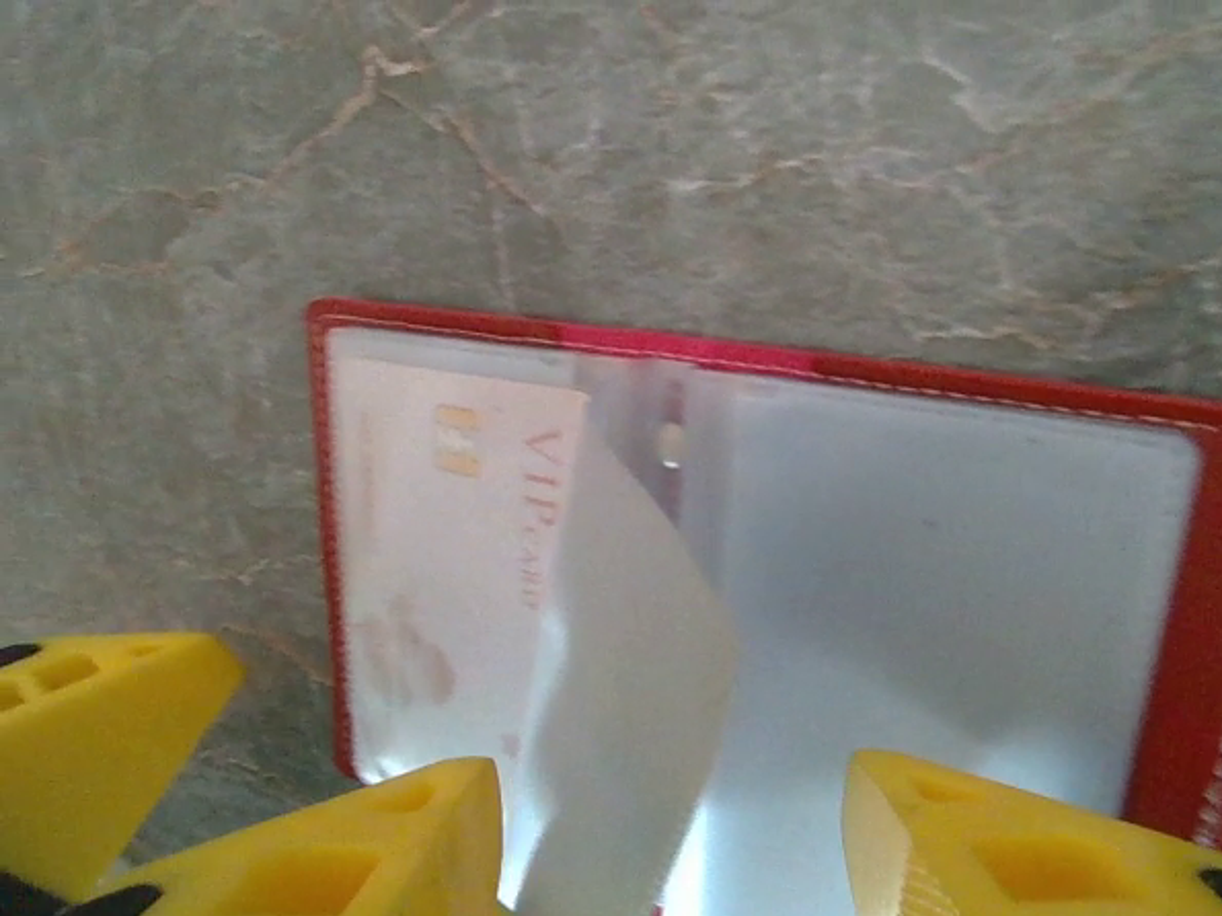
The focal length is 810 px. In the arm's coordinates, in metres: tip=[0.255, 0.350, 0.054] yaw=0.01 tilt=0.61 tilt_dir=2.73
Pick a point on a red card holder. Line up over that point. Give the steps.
Red card holder: at (1202, 785)
Where the gripper would land: (695, 763)
Gap right in the picture ≈ 0.053 m
Gap up in the picture ≈ -0.002 m
Picture right, in the arm's axes = (cos(yaw), sin(yaw)) = (cos(0.01), sin(0.01)) = (1.000, 0.010)
Picture up, in the arm's axes = (-sin(yaw), cos(yaw)) = (-0.010, 1.000)
Move = gap right × picture right + gap up × picture up = 0.053 × (1.000, 0.010) + (-0.002) × (-0.010, 1.000) = (0.053, -0.001) m
Target = tip + move = (0.255, 0.350) + (0.053, -0.001) = (0.308, 0.349) m
Distance to move = √(0.053² + (-0.001)²) = 0.053 m
Lined up to begin with (within 0.02 m)? 0.053 ≥ 0.02, so no
